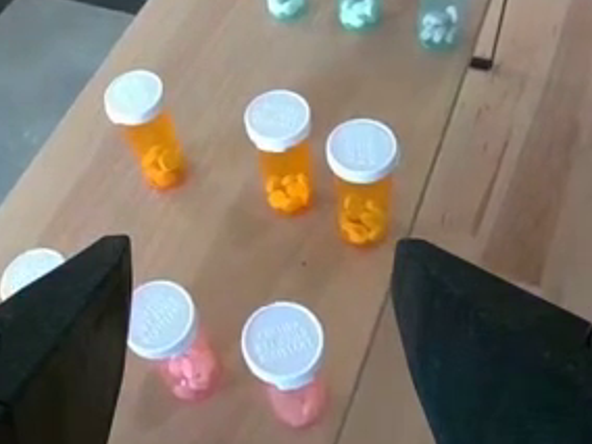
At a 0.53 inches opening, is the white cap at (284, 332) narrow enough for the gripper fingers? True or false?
false
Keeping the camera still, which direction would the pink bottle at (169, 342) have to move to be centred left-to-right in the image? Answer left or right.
right
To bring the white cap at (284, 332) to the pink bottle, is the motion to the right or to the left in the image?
left
